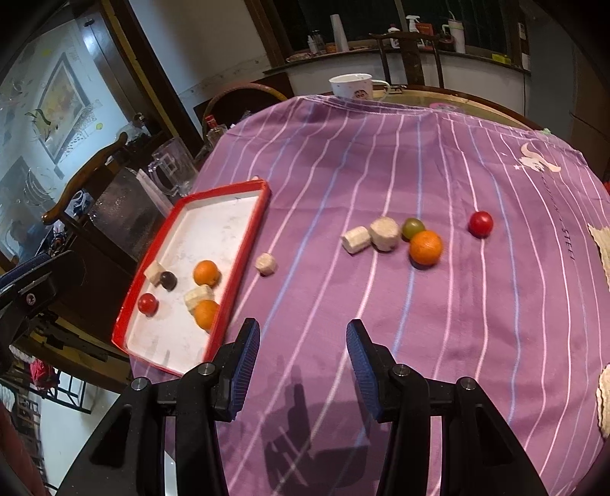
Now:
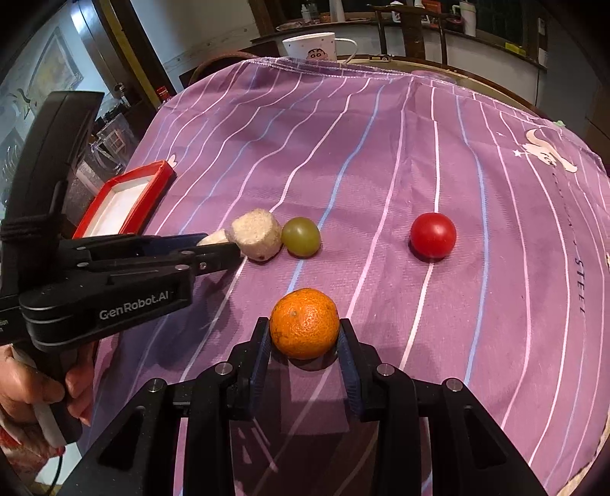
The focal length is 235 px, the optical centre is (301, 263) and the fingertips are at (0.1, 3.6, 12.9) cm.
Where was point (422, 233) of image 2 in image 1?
[476, 222]
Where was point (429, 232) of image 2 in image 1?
[480, 221]
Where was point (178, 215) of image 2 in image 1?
[296, 223]
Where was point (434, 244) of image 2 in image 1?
[484, 227]
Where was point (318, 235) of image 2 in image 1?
[425, 228]
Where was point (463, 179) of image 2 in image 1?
[487, 190]
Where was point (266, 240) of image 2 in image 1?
[397, 234]
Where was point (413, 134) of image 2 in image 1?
[453, 163]
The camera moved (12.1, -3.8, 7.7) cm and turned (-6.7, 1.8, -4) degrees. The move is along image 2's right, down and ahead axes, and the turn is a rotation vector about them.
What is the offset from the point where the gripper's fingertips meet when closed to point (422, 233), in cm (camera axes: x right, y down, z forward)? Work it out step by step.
In image 1: (476, 222)
Lens distortion: too large to triangulate
Depth by eye ≈ 12.8 cm
Right of the camera ≈ 7.3 cm
Down from the camera ≈ -1.8 cm
From the fingertips = (right, down, depth) - fingertips = (7.3, -1.8, 12.8) - (0.1, 3.6, 12.9) = (7.2, -5.4, -0.1) cm
Between the fingers? no
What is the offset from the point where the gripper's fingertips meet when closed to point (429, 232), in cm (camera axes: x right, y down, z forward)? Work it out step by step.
In image 1: (480, 221)
Lens distortion: too large to triangulate
Depth by eye ≈ 12.5 cm
Right of the camera ≈ 7.7 cm
Down from the camera ≈ -1.8 cm
From the fingertips = (right, down, depth) - fingertips = (7.7, -1.8, 12.5) - (0.1, 3.6, 12.9) = (7.6, -5.4, -0.4) cm
Between the fingers? no
